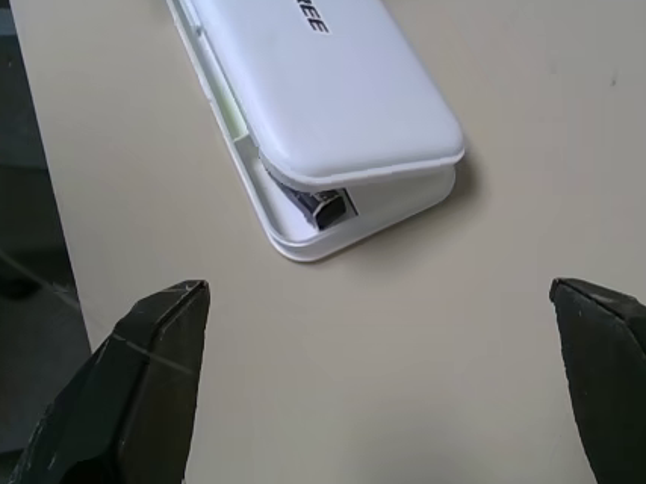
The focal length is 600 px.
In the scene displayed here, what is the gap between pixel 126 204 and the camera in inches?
10.98

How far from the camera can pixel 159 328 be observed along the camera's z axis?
0.320ft

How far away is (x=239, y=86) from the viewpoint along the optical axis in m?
0.23

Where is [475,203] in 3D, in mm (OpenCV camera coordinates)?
(66, -17, 257)

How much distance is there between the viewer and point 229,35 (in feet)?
0.77

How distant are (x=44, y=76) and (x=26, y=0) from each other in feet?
0.18

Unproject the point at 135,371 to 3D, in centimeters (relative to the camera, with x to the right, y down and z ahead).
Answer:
(-2.8, 1.9, 8.8)

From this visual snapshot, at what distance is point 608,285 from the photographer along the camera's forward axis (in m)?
0.23

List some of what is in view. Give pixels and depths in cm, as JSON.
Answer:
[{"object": "case", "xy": [313, 55], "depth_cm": 24.5}]

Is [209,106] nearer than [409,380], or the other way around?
[409,380]

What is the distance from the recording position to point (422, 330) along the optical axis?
0.782 feet

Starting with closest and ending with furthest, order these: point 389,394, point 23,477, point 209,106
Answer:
point 23,477, point 389,394, point 209,106

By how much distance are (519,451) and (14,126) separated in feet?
4.23

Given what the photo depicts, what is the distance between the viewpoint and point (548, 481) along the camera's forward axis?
0.21 meters

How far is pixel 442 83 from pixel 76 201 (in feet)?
0.59

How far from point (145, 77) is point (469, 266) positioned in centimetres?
18.7

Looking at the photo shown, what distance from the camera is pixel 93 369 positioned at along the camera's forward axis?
89 millimetres

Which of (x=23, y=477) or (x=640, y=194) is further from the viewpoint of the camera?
(x=640, y=194)
